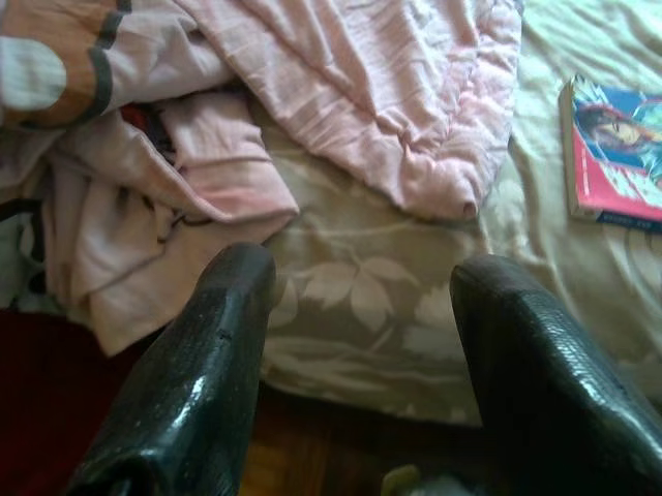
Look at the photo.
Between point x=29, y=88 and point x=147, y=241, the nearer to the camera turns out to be point x=29, y=88.
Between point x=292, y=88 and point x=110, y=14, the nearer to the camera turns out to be point x=110, y=14.
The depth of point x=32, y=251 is 30.4 cm.
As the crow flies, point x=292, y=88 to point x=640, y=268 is 28.8 cm.
